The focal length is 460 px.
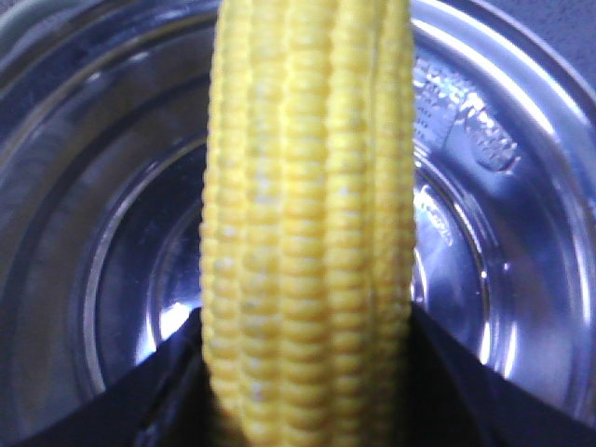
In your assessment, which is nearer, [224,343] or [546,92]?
[224,343]

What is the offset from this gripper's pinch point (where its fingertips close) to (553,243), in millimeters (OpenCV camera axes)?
(86, -21, 43)

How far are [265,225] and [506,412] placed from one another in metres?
0.05

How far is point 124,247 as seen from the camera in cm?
21.3

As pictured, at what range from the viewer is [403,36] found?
0.09 meters

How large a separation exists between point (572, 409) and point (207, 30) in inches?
7.06

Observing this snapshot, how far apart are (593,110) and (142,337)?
203mm

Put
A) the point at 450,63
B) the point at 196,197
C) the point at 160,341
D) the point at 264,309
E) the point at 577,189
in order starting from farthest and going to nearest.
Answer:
1. the point at 196,197
2. the point at 160,341
3. the point at 450,63
4. the point at 577,189
5. the point at 264,309

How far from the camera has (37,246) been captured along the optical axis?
17.9 centimetres

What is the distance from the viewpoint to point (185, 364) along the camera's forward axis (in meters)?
0.08

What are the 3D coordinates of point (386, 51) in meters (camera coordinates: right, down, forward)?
(0.017, -0.030, 0.084)

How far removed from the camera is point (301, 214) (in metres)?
0.08

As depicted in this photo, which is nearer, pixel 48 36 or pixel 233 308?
pixel 233 308

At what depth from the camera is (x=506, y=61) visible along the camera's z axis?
0.16 meters

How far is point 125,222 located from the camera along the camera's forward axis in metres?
0.21

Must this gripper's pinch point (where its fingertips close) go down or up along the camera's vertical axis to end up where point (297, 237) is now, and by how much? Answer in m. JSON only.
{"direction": "up", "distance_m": 0.028}

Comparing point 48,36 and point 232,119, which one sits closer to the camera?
point 232,119

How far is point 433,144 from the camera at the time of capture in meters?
0.20

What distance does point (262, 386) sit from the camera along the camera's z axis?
7.7cm

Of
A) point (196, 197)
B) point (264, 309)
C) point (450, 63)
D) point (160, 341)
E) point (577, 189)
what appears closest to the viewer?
point (264, 309)

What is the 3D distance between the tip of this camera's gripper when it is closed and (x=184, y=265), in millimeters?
127

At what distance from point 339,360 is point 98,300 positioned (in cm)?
16.3

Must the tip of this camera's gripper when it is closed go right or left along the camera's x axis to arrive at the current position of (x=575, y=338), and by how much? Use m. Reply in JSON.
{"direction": "right", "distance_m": 0.085}

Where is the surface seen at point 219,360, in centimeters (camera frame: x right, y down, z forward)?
(-1.4, 2.7, 8.3)

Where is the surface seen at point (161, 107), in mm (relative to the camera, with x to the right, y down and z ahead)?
(-57, -45, 198)

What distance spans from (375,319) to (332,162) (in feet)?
0.10

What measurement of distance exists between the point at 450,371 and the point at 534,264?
11.1 cm
